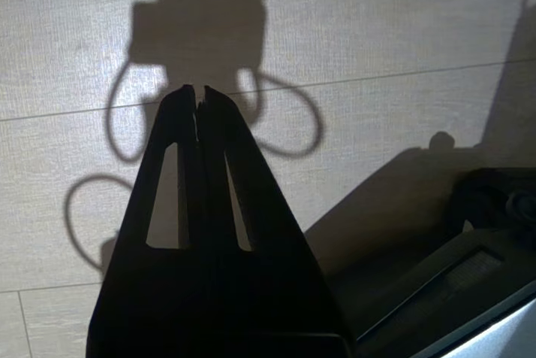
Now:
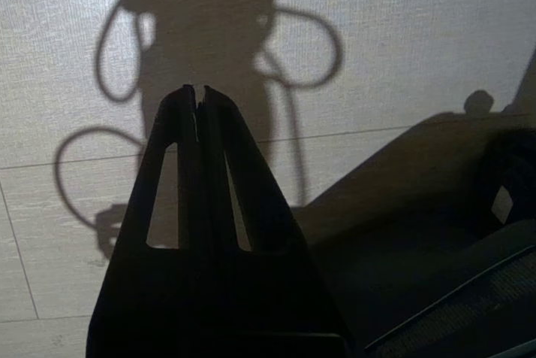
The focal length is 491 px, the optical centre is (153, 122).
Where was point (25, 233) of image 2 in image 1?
[40, 349]
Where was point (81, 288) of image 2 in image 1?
out of view
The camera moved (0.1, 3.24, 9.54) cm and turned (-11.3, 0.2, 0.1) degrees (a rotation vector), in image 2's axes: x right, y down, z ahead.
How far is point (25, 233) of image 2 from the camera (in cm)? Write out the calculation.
In image 1: (40, 349)
Lens distortion: small
Without the rotation = (40, 349) rotated by (11.3, -0.2, -0.1) degrees = (46, 240)
Shift in x = 46 - 25 = 21 px
Pixels from centre = 46 - 153 = -107 px
Depth = (focal length · move right - pixels from centre · move ahead) / shift = (491 · 0.1 - (-107) · 9.54) / 21 = (49.1 - (-1020.78)) / 21 = 1069.88 / 21 = 50.9 cm
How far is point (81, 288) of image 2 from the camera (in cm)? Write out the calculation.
In image 1: out of view, so can't triangulate
Depth ≈ 53.8 cm
